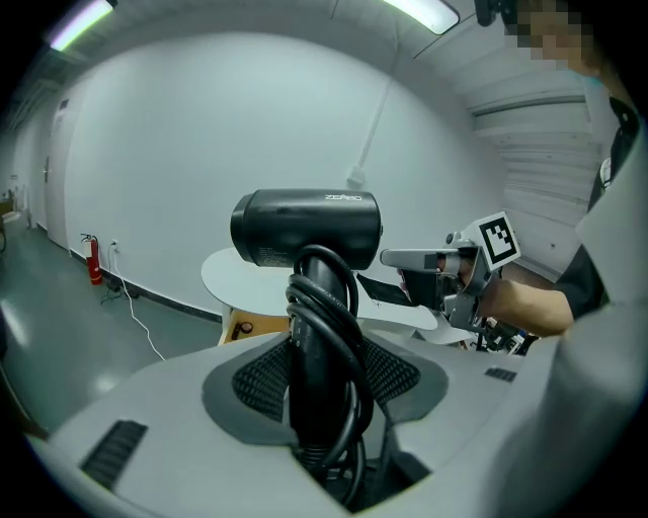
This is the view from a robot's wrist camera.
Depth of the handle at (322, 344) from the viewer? The depth is 0.095 m.
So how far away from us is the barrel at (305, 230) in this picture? That's 0.119 m.
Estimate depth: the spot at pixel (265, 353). Roughly 0.077 m.
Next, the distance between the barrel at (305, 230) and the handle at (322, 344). approx 0.085 m
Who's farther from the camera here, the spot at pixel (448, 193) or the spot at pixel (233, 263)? The spot at pixel (448, 193).
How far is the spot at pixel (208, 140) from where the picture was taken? Maybe 0.625 m.
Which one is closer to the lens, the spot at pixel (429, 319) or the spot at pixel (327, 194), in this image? The spot at pixel (327, 194) is nearer.
